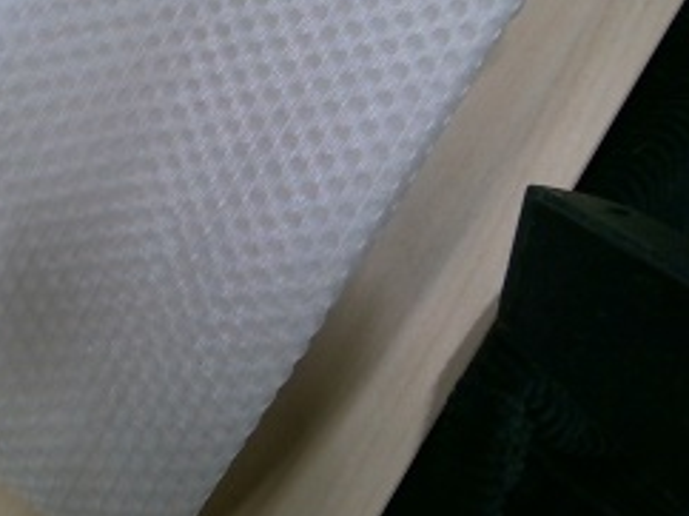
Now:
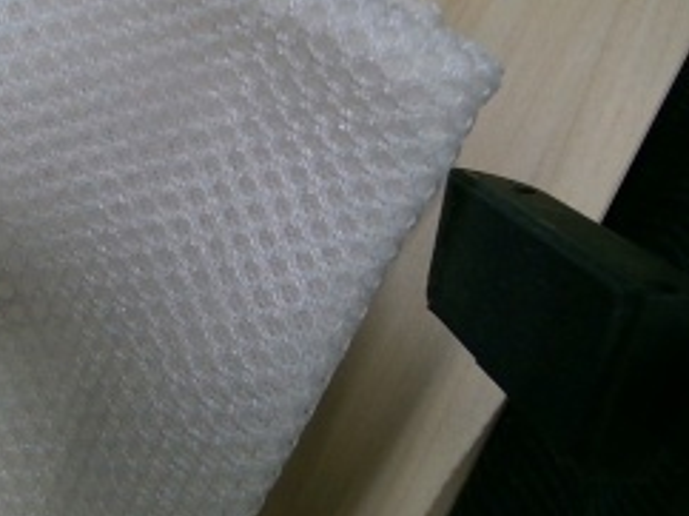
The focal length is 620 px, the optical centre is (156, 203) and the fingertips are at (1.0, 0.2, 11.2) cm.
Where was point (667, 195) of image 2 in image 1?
[683, 77]
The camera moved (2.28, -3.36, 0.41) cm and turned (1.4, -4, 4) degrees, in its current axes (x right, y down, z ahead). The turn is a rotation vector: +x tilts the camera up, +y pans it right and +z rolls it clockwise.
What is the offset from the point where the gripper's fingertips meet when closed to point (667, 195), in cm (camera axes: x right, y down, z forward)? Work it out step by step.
In image 1: (683, 77)
Lens distortion: small
Corrected for the turn = (683, 77) rotated by (-1.4, 4, -4) degrees = (749, 45)
Parallax in y = 45 - 195 = -150 px
Pixels from centre = 45 - 203 = -158 px
Depth = (focal length × move down - pixels from centre × move ahead) / parallax = (620 × (-3.36) - (-158) × 0.41) / (-150) = (-2083.2 - (-64.78)) / (-150) = -2018.42 / (-150) = 13.5 cm
Right of the camera ≈ 11.3 cm
Down from the camera ≈ -0.2 cm
From the fingertips = (right, down, depth) - fingertips = (11.3, -0.2, 13.5) - (1.0, 0.2, 11.2) = (10.3, -0.4, 2.3) cm
Would the fingertips close on that exact spot? no
